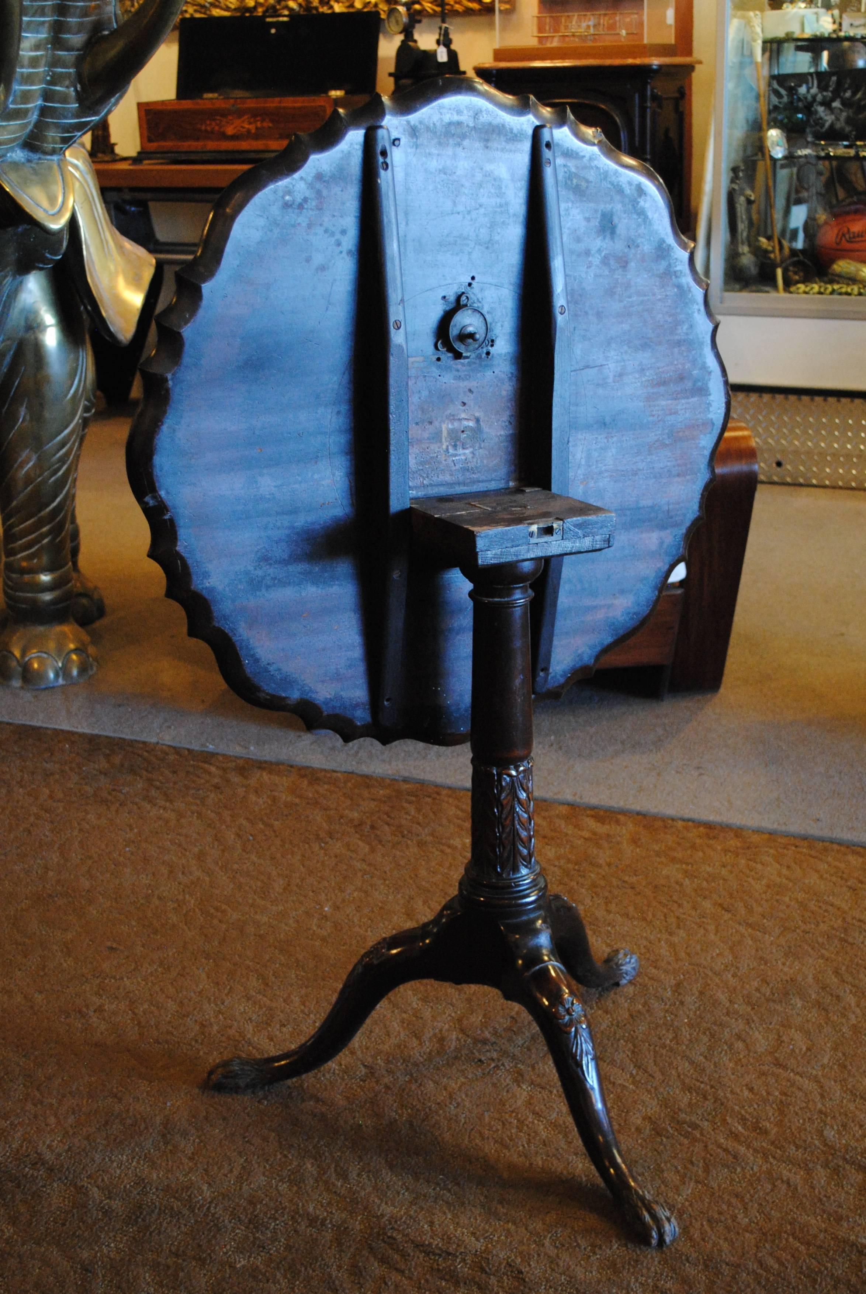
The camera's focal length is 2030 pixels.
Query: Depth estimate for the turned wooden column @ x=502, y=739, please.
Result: The turned wooden column @ x=502, y=739 appears at a camera distance of 245.8 centimeters.
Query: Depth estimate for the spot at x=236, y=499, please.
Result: The spot at x=236, y=499 appears at a camera distance of 230.3 centimeters.
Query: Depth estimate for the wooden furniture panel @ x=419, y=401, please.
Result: The wooden furniture panel @ x=419, y=401 appears at a camera distance of 233.1 centimeters.
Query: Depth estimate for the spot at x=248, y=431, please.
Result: The spot at x=248, y=431 appears at a camera distance of 228.4 centimeters.
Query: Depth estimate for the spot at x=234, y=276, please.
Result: The spot at x=234, y=276 appears at a camera distance of 222.2 centimeters.
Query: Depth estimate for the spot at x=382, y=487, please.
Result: The spot at x=382, y=487 appears at a camera distance of 234.0 centimeters.
